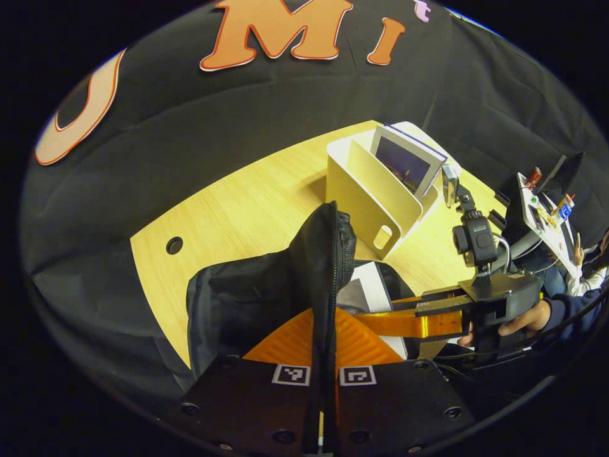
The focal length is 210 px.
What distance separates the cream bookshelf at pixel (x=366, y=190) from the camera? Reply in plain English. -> 34 cm, roughly.
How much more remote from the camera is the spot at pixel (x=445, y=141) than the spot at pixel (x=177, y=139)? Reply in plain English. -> It's 51 cm farther away.
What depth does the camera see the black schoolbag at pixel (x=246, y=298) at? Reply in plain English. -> Depth: 34 cm.
